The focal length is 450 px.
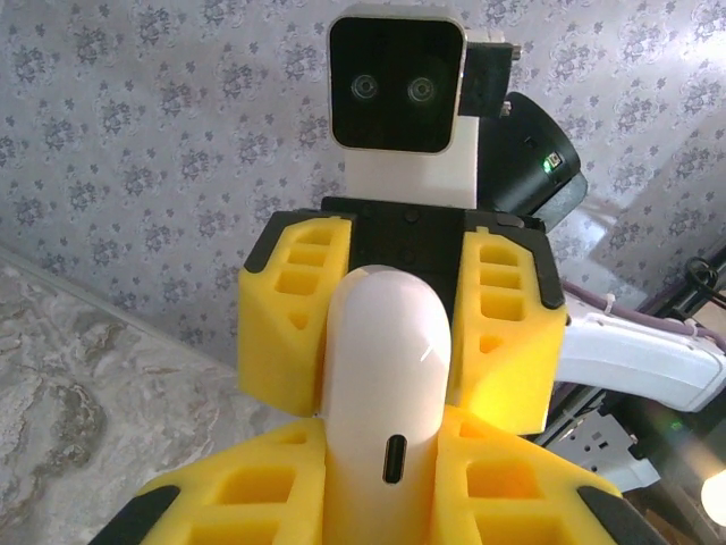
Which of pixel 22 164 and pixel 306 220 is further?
pixel 22 164

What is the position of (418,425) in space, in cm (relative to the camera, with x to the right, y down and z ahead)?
(0.8, 2.5, 7.4)

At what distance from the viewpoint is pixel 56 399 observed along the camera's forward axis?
47.7cm

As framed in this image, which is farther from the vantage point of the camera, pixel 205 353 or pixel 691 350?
pixel 205 353

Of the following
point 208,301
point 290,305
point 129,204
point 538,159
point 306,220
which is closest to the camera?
point 290,305

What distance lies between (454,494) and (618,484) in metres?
0.432

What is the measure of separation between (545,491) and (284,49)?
1.978 feet

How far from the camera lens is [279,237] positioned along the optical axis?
133 mm

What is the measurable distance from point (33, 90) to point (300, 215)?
0.641 meters

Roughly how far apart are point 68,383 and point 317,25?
51.5cm

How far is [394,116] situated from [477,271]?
61 millimetres

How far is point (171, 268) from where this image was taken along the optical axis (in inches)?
26.82

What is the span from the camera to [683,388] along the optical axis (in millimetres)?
343

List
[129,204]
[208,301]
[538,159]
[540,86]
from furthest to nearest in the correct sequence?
1. [208,301]
2. [129,204]
3. [540,86]
4. [538,159]

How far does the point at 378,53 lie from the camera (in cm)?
13.7

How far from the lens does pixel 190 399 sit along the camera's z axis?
583 mm

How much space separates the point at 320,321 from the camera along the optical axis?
103 mm

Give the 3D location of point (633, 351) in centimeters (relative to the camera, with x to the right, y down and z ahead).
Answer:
(19.0, 5.6, 31.6)

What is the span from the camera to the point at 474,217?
151 mm

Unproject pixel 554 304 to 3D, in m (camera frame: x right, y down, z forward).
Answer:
(0.046, 0.008, 0.111)

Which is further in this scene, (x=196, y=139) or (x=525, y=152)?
(x=196, y=139)

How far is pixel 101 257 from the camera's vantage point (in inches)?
26.50

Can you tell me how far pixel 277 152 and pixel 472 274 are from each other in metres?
0.540
